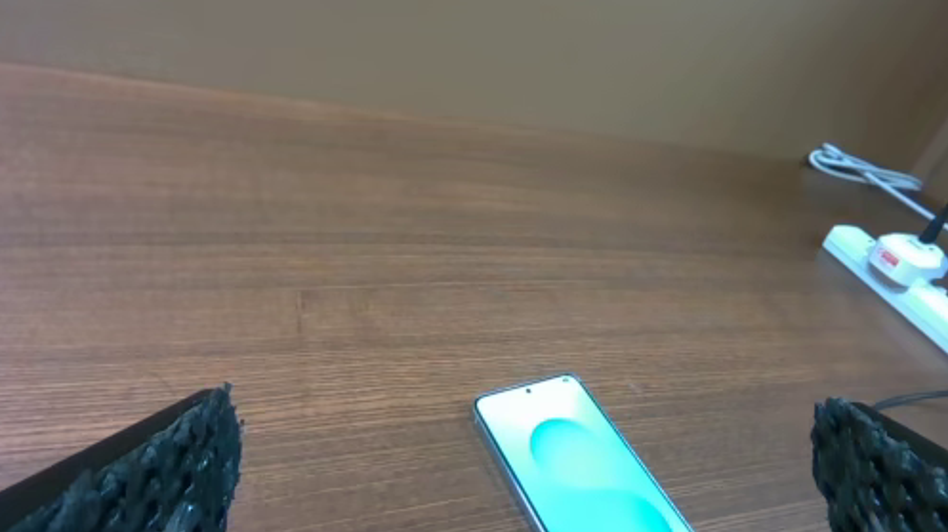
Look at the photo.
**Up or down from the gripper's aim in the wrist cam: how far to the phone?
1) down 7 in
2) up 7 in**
1) down 7 in

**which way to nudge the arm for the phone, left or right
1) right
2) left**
1) right

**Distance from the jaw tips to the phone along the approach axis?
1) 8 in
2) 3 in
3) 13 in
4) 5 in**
4) 5 in

